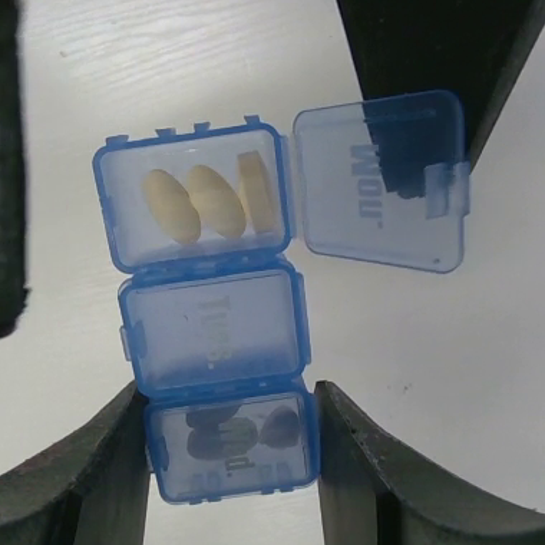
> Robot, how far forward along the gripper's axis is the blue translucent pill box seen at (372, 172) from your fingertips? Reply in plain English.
Projected onto the approach axis, the distance from the fingertips to the blue translucent pill box comes to 0.006 metres.
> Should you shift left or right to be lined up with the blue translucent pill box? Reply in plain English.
For alignment with the blue translucent pill box, the direction of travel is right.
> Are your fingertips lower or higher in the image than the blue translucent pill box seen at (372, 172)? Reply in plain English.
The fingertips are lower in the image.
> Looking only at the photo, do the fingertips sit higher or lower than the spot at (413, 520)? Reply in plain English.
The fingertips are higher in the photo.
